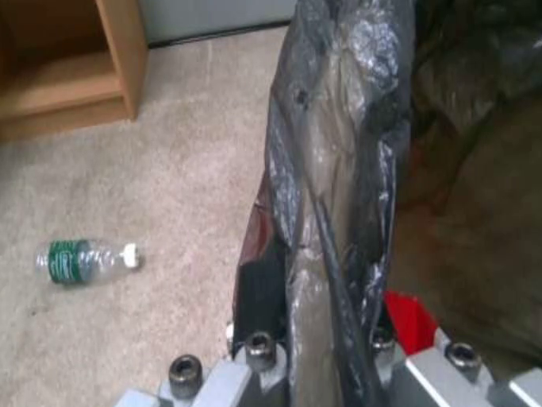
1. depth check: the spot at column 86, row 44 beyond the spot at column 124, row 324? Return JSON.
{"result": true}
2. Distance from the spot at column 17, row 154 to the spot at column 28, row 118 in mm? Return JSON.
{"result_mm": 85}
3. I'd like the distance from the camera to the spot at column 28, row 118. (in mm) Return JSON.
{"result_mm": 1047}
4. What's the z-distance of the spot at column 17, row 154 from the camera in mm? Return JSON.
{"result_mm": 1013}
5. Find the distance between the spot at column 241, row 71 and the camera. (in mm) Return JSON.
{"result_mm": 1205}
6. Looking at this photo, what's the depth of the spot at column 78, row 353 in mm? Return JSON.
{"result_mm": 649}
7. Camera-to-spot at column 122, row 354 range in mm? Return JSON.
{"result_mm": 645}
